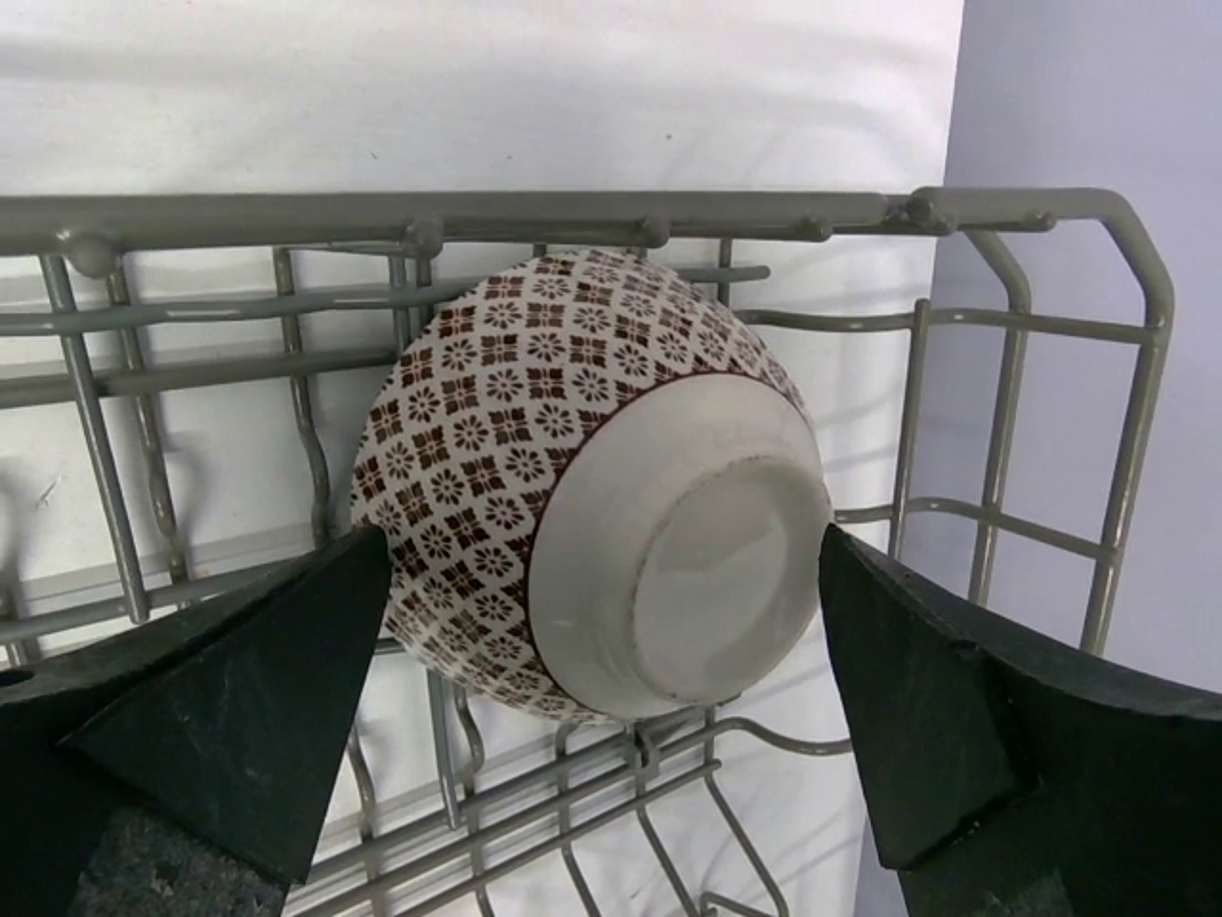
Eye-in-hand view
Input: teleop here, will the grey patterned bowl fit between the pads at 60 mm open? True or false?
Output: false
